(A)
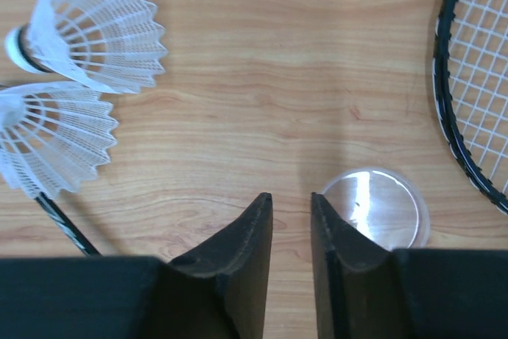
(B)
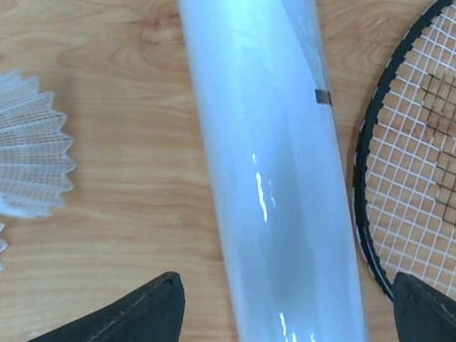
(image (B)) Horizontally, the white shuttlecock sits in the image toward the left.
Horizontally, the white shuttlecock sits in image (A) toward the left.
